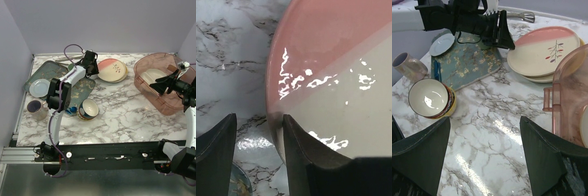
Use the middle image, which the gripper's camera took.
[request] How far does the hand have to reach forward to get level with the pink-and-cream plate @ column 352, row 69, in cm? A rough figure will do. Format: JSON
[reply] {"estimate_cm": 5}
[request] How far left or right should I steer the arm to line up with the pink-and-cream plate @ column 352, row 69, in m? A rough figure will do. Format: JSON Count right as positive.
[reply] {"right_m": 0.08}
